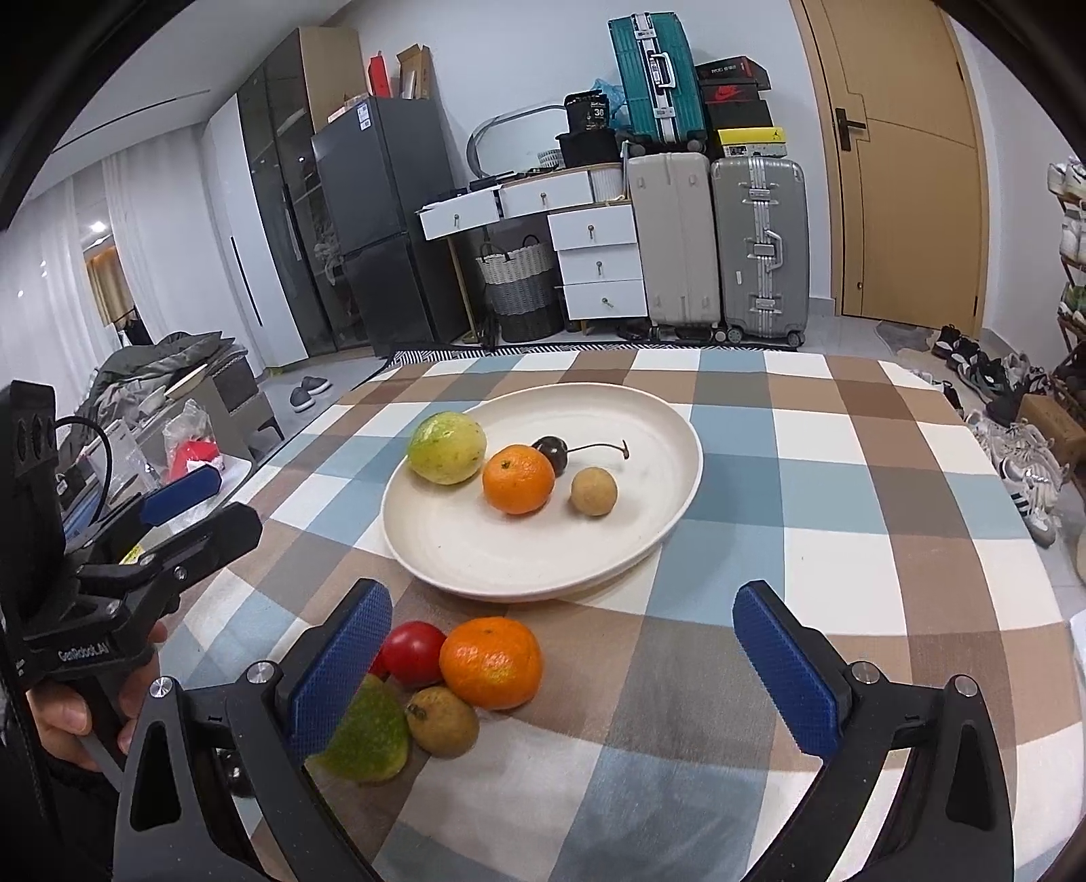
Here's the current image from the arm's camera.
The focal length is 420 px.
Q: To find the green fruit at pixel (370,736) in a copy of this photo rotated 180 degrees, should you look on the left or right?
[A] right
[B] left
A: A
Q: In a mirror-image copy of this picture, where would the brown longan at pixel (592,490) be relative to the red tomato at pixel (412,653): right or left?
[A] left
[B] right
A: A
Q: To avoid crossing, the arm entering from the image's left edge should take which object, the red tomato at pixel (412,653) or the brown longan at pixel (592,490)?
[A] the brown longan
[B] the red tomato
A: B
